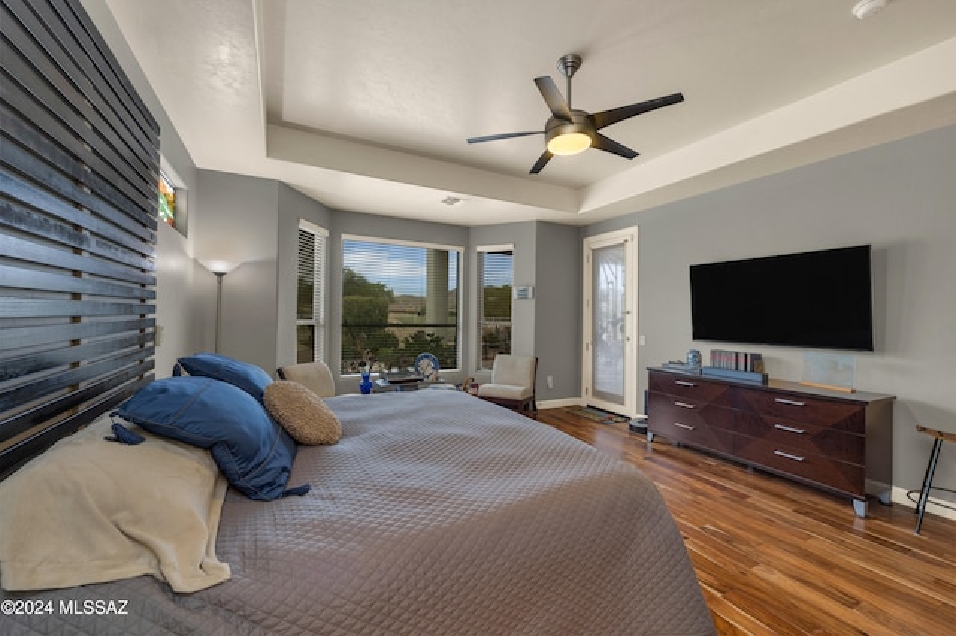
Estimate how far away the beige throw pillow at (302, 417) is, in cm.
177.1
